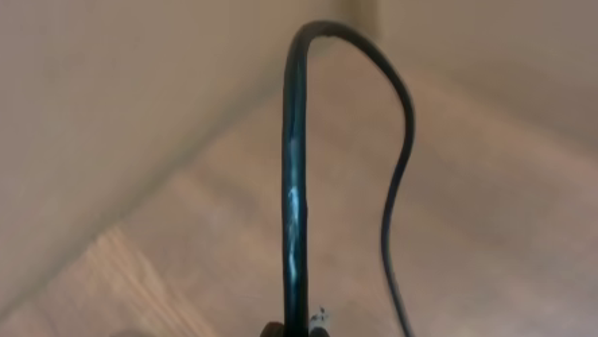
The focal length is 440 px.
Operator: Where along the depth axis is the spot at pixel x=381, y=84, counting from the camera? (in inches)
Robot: 21.4
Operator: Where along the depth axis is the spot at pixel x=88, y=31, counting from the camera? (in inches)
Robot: 15.0
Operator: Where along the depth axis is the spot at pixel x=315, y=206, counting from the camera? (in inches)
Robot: 17.8
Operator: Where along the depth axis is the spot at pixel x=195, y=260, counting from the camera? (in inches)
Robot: 17.3
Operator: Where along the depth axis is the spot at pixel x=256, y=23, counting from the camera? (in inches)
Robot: 20.0
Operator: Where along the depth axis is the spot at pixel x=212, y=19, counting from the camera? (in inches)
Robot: 18.2
